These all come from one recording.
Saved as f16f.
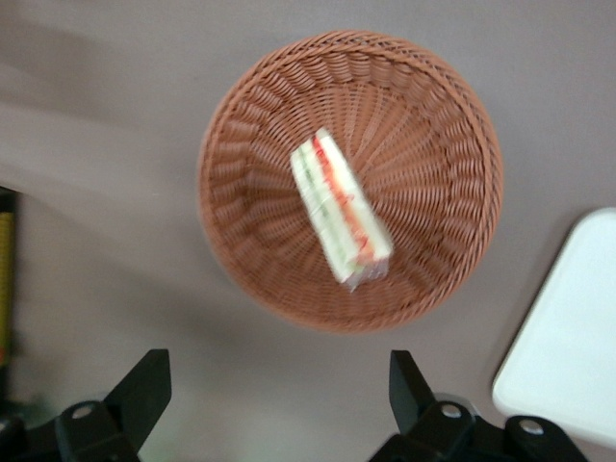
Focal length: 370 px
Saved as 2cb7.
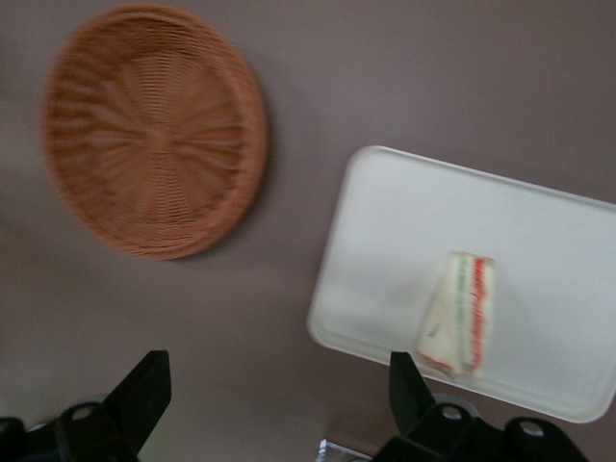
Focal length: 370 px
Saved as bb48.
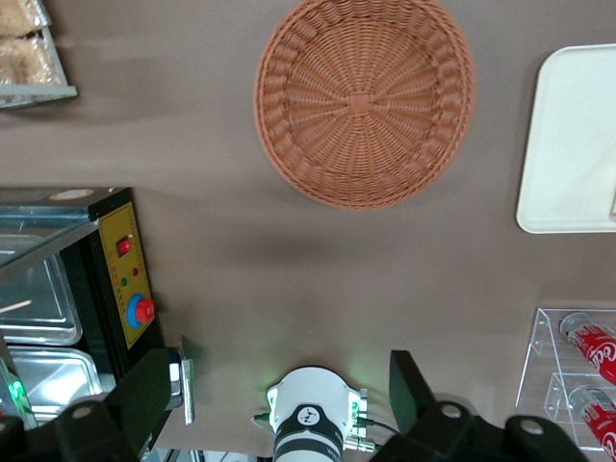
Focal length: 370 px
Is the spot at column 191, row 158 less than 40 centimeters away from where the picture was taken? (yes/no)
No.

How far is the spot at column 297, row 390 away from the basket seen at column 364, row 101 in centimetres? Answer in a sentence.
As the crow flies, the spot at column 297, row 390 to the basket seen at column 364, row 101 is 50.9 centimeters.

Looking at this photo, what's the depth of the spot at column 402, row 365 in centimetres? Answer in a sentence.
The distance between the lens and the spot at column 402, row 365 is 13.1 centimeters.

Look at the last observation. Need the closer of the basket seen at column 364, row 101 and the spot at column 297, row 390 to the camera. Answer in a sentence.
Checking the basket seen at column 364, row 101 against the spot at column 297, row 390, the one with less depth is the basket seen at column 364, row 101.

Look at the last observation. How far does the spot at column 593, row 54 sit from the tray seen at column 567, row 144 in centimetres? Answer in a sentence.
The Euclidean distance from the tray seen at column 567, row 144 to the spot at column 593, row 54 measures 11.8 centimeters.

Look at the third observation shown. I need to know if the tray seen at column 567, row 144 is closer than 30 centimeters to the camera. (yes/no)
No.

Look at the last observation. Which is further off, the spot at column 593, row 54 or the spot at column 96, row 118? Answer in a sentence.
Between the spot at column 593, row 54 and the spot at column 96, row 118, the object deeper in the scene is the spot at column 96, row 118.

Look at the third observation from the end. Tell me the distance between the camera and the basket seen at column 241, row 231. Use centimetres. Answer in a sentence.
The distance between the lens and the basket seen at column 241, row 231 is 41.1 centimeters.

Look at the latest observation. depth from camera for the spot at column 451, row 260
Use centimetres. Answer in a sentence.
The depth at the spot at column 451, row 260 is 62.4 centimeters.

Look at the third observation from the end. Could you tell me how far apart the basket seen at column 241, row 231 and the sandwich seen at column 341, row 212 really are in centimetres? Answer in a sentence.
From the basket seen at column 241, row 231 to the sandwich seen at column 341, row 212 it is 14.3 centimeters.

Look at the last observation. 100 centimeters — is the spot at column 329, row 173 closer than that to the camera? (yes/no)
Yes.

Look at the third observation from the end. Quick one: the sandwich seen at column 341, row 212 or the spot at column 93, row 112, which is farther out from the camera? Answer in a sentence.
Measured from the camera, the farther of the spot at column 93, row 112 and the sandwich seen at column 341, row 212 is the spot at column 93, row 112.

